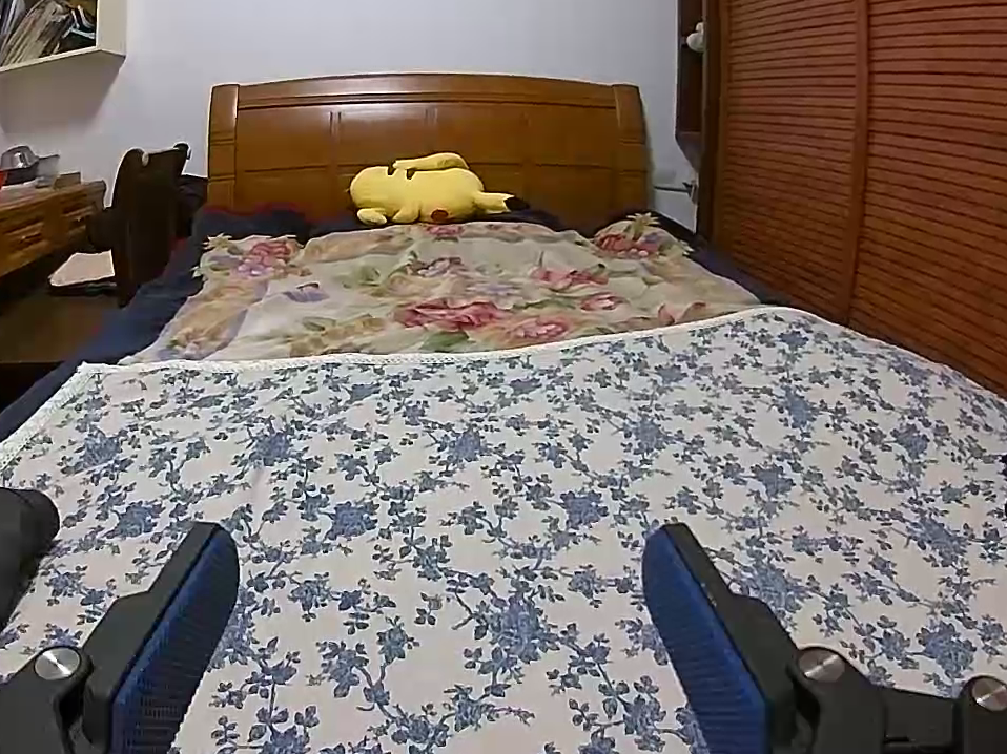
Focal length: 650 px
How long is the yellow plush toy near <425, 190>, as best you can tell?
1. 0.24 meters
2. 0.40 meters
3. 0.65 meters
2
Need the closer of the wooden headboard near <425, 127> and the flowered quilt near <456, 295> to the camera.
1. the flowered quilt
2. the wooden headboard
1
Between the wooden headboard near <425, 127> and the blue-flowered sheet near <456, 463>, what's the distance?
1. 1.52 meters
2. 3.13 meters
1
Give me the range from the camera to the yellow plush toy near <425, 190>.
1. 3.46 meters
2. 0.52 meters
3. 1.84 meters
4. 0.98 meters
3
